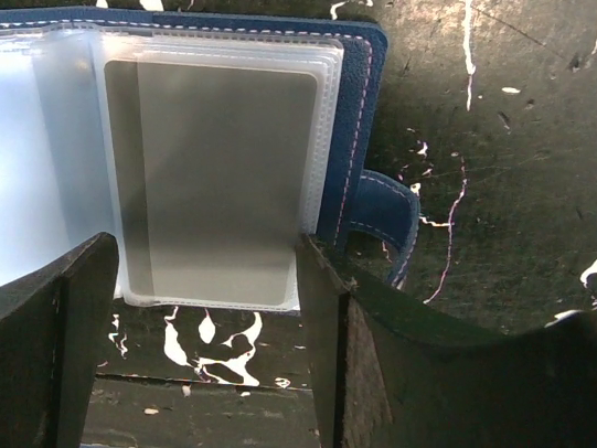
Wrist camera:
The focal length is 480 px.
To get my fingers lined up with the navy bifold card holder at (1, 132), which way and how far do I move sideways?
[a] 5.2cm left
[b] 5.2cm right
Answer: a
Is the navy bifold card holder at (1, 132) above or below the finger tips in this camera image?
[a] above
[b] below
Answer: a
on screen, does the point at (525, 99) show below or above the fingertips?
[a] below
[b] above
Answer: b
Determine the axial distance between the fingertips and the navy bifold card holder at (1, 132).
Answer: 1.1cm
